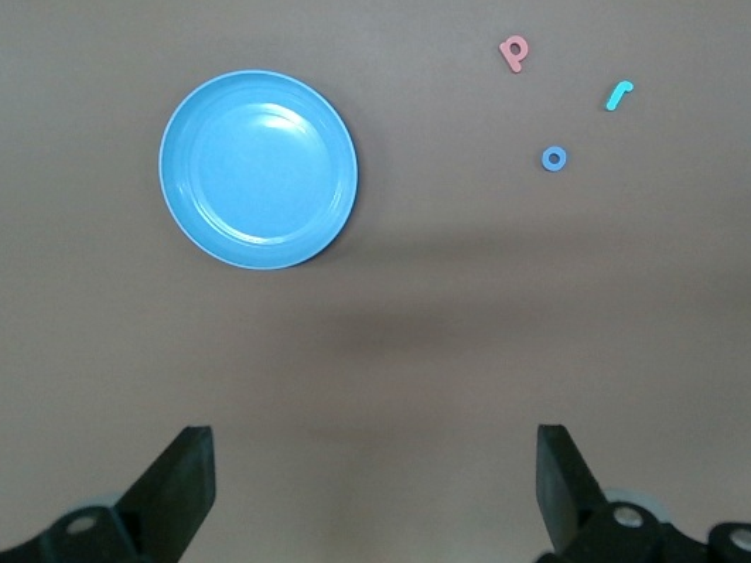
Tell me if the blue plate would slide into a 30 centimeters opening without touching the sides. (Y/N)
Y
